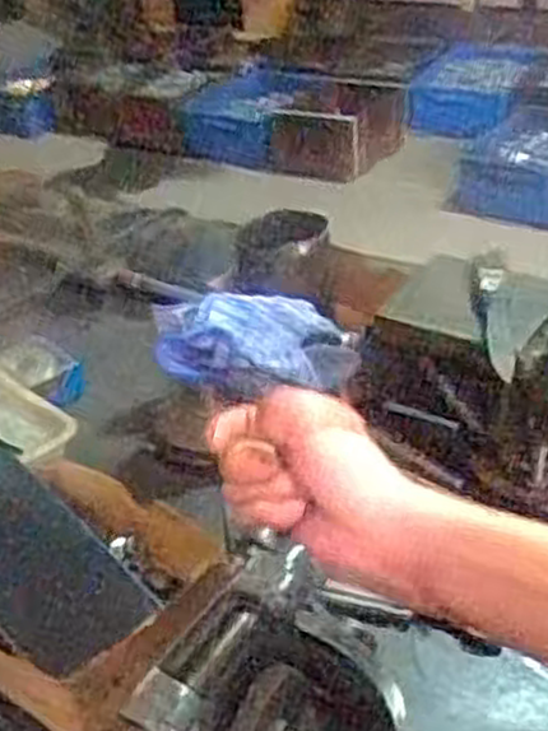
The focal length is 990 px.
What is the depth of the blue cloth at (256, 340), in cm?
73.8
